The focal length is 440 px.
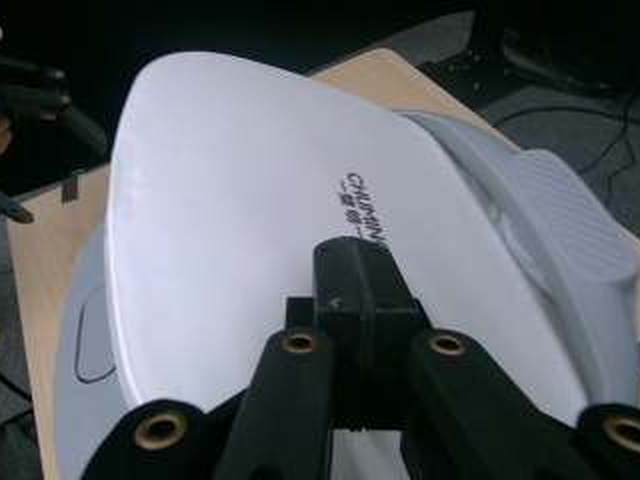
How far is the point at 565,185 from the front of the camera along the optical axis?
18.0cm

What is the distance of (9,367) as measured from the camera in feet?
3.789

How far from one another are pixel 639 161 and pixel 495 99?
0.508 m

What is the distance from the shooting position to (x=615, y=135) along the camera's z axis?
59.71 inches

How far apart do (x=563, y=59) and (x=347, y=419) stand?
1896 millimetres

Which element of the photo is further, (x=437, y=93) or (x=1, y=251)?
(x=1, y=251)

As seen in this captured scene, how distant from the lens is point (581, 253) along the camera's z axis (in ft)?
0.523

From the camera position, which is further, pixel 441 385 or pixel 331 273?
pixel 331 273

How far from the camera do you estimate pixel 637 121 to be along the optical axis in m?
1.545

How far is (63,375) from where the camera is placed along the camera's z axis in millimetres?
158

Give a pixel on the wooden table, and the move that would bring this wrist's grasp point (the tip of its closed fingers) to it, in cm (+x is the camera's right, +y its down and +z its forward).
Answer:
(39,261), offset (-34.0, 1.9, 39.1)

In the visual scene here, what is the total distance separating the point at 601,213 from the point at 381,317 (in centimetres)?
13.6

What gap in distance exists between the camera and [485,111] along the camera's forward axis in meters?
1.632

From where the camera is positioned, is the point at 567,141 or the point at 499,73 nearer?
the point at 567,141

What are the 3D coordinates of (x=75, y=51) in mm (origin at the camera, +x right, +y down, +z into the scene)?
(-377, -291, 651)

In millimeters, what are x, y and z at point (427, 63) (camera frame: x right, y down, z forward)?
(437, -726, 1794)

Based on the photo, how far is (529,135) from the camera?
155.0cm
